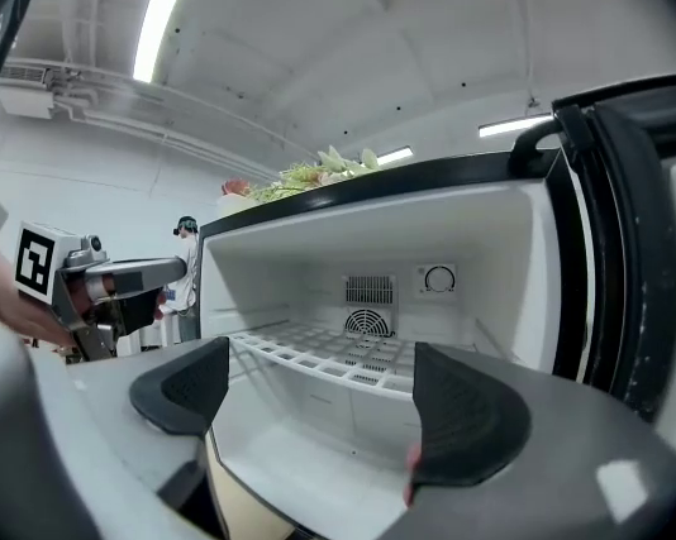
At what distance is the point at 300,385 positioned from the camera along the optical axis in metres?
0.411

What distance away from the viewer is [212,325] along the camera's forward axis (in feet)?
0.850

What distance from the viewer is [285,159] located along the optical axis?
377.3 centimetres

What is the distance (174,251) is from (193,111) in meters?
2.323

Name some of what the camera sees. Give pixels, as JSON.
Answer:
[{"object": "white wire shelf", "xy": [320, 350]}]

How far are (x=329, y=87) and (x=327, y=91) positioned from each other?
93 millimetres

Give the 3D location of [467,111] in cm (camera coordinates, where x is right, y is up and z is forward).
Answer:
(255.3, 294.5, 260.1)

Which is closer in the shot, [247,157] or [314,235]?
[314,235]

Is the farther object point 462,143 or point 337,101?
point 462,143

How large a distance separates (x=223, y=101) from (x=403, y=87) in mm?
3135

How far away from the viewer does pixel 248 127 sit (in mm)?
2794

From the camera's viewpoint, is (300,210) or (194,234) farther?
(194,234)

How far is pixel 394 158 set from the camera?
313.5 centimetres

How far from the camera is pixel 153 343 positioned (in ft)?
5.884

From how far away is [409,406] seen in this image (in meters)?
0.296

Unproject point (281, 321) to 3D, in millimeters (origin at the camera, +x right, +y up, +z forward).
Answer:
(-116, -109, 382)

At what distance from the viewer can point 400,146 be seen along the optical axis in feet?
12.746

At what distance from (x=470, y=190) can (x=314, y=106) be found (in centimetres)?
401.2
